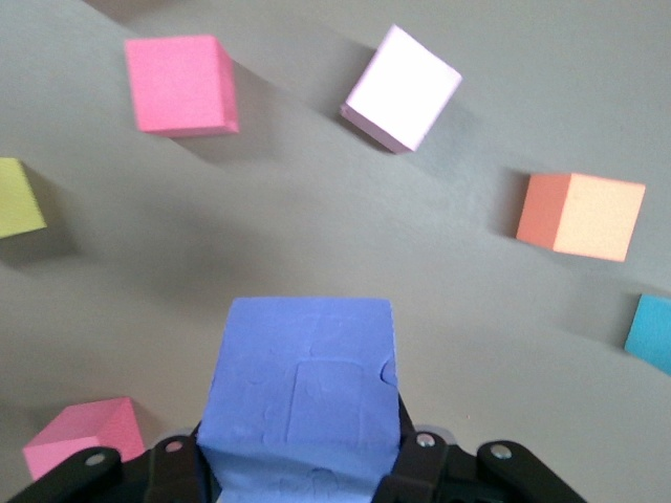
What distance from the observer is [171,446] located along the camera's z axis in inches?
4.38

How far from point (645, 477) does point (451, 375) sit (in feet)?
0.815

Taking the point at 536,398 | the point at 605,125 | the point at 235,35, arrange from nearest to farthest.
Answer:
the point at 235,35
the point at 605,125
the point at 536,398

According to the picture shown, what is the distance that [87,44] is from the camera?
12.61 inches

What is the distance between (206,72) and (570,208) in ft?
0.924

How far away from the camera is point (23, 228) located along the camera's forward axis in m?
0.322

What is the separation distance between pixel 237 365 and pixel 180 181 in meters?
0.257

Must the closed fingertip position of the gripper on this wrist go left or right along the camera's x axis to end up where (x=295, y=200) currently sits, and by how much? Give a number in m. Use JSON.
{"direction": "left", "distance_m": 0.026}

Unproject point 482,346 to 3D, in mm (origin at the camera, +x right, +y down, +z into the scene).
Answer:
(139, 89, 388)

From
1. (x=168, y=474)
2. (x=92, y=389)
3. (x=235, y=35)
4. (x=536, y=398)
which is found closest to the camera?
(x=168, y=474)

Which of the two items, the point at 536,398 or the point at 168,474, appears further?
the point at 536,398

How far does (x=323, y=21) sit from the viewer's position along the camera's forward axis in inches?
12.86

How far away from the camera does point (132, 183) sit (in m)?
0.343

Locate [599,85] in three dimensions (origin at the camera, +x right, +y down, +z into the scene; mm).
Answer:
(226, -145, 347)

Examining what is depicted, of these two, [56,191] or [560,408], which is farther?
[560,408]

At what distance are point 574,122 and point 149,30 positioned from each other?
0.364m

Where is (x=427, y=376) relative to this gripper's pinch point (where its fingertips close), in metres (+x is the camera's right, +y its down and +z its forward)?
(0.097, 0.060, 0.228)

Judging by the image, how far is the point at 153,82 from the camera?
0.274 metres

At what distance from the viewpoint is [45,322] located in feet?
1.189

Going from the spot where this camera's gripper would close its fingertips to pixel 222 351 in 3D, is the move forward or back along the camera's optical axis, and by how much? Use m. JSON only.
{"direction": "back", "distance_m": 0.029}

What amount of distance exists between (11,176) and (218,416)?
32.6 cm

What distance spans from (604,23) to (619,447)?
1.345 ft

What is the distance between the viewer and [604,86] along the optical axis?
347 mm

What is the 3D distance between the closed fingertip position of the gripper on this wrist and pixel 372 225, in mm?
218

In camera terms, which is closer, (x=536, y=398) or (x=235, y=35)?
(x=235, y=35)

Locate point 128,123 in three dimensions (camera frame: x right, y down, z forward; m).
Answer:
(-0.173, -0.108, 0.334)

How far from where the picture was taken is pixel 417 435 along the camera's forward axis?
116 mm
